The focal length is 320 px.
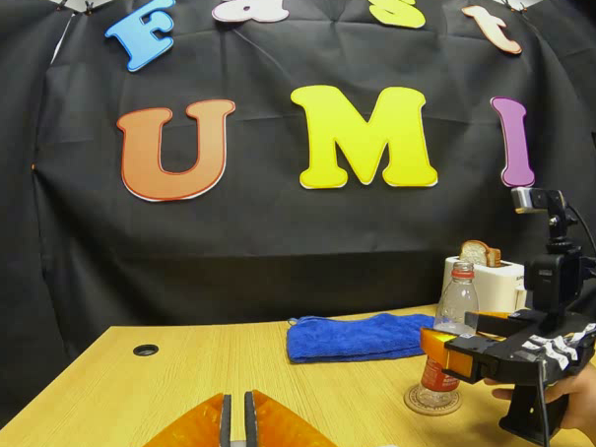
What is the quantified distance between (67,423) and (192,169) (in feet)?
2.069

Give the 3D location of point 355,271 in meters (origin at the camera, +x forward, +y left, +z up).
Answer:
(0.713, -0.134, -0.121)

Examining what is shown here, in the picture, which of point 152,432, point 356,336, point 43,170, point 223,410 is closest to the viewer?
point 223,410

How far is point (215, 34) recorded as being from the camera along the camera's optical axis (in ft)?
2.411

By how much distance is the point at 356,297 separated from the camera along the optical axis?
72.1 centimetres

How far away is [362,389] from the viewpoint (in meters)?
0.405

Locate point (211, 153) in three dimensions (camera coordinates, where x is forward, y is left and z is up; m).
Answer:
(0.704, 0.196, 0.192)

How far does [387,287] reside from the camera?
72.9 cm

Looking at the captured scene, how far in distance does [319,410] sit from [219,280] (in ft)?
1.376

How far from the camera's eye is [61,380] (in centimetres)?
34.6

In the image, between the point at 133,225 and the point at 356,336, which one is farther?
the point at 133,225

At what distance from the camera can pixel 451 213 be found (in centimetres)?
72.7

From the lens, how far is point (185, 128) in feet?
2.319

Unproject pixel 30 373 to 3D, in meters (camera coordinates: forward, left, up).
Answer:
(0.478, 0.652, -0.406)

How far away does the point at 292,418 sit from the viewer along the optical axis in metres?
0.106

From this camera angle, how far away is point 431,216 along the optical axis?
28.50 inches

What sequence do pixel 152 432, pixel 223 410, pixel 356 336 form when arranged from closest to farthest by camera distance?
pixel 223 410 < pixel 152 432 < pixel 356 336

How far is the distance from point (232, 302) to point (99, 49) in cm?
96.3

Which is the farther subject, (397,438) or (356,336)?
(356,336)

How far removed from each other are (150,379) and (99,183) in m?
0.543

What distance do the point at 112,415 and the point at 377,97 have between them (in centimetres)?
90.1

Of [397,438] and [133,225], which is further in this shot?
[133,225]

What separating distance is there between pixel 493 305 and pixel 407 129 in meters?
0.492
